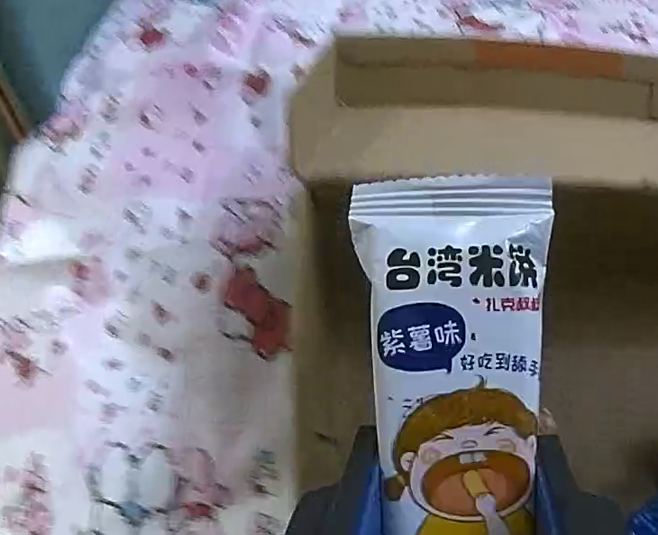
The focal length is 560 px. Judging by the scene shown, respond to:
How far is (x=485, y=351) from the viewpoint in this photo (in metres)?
0.103

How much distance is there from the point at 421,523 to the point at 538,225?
0.064 m

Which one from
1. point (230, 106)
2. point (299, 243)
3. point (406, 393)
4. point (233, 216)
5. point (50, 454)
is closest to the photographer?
point (406, 393)

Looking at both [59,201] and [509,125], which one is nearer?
[509,125]

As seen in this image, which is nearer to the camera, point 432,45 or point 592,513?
point 592,513

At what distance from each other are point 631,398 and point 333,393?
0.151m

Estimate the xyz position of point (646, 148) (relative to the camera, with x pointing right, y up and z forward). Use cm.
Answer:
(14.7, 6.0, 22.8)

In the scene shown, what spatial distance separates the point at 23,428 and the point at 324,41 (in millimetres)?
400

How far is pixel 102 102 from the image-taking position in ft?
1.409

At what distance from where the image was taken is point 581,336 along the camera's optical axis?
0.845ft

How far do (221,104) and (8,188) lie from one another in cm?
19.1

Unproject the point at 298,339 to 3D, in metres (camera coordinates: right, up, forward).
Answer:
(-0.009, -0.022, 0.168)

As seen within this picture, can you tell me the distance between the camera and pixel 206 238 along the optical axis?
0.359 m

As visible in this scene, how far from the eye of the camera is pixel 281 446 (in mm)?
278

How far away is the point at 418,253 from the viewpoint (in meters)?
0.111

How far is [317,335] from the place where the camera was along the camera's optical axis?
0.651ft

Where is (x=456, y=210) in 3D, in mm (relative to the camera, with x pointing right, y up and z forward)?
(26, 12, 113)

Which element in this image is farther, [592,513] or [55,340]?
[55,340]

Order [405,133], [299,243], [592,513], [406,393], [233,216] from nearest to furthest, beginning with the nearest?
[592,513] → [406,393] → [299,243] → [405,133] → [233,216]

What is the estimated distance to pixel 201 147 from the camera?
41.3 centimetres

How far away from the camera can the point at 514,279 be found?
0.347 feet

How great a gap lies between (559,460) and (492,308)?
0.033 metres

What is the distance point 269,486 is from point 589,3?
58.4cm
